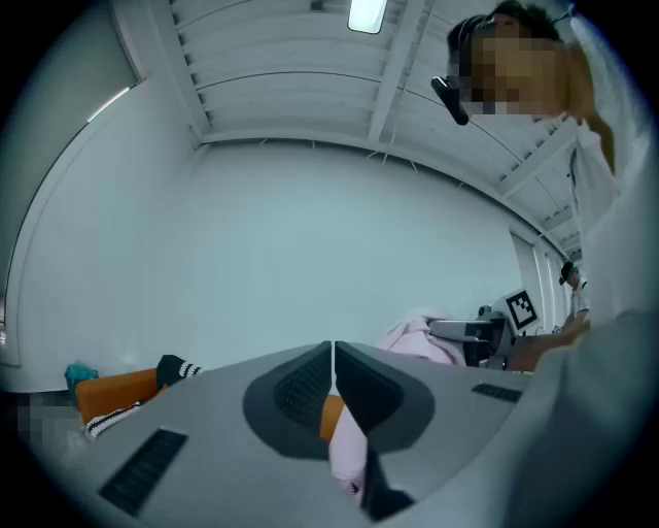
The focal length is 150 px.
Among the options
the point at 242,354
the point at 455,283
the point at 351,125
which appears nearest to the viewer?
the point at 242,354

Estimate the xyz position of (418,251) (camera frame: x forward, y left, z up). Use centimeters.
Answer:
(106.1, -65.1, 8.9)

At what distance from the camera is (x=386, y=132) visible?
110.7 cm

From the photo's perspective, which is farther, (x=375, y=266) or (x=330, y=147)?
(x=330, y=147)

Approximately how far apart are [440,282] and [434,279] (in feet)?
0.191

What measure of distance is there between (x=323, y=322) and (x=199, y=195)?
1.522 meters

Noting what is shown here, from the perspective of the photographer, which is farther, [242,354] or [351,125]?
[351,125]

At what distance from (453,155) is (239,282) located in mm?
2147

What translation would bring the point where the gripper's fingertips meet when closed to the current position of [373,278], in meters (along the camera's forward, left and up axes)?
(0.863, -0.266, -0.048)

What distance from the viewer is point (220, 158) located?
1.271 m

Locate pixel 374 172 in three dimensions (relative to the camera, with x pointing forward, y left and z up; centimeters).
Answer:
(127.5, -39.8, 82.5)

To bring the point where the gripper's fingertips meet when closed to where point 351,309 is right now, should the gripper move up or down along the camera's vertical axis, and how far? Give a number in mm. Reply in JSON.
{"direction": "down", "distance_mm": 226}

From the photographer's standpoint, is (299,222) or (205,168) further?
(205,168)

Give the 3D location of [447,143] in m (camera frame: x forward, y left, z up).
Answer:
(1.039, -1.097, 1.122)

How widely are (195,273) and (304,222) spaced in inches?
34.08

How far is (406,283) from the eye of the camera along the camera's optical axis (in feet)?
3.218

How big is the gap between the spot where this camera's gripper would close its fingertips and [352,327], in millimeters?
834

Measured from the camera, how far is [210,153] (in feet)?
4.272

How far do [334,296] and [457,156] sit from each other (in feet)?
5.807

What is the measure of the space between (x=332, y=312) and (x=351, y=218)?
67.4 centimetres

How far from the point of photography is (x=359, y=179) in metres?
1.232

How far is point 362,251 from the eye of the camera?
1028 millimetres

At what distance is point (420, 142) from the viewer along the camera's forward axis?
1.098 m

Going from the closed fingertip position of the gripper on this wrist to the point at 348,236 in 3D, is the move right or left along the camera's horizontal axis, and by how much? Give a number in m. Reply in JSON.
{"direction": "right", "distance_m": 0.115}

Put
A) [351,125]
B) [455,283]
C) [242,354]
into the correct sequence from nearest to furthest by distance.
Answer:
1. [242,354]
2. [455,283]
3. [351,125]

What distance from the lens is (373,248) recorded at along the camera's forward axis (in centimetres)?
104.1

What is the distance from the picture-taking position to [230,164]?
1237mm
